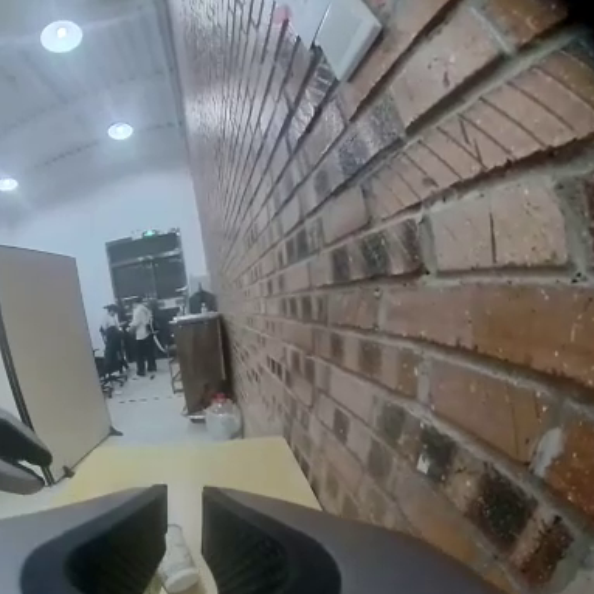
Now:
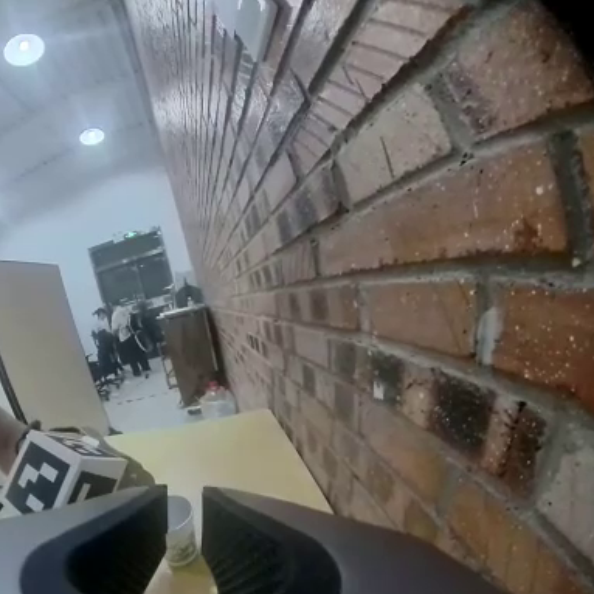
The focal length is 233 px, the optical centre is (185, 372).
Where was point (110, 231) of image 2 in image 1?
[129, 228]
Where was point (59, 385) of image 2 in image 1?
[65, 380]
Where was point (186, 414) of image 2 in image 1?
[189, 422]
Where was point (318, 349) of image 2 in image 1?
[359, 400]
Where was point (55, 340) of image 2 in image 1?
[64, 334]
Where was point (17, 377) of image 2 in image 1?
[23, 369]
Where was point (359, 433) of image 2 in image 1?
[390, 494]
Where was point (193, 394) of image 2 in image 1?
[198, 403]
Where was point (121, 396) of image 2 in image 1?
[124, 394]
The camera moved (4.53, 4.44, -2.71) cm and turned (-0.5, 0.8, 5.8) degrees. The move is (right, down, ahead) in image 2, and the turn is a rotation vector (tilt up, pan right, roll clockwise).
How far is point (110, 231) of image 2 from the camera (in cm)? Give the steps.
In image 1: (129, 228)
Lens distortion: too large to triangulate
Depth by eye: about 470.9 cm
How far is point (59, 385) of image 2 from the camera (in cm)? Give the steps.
In image 1: (65, 380)
Lens distortion: too large to triangulate
Depth by eye: about 185.9 cm
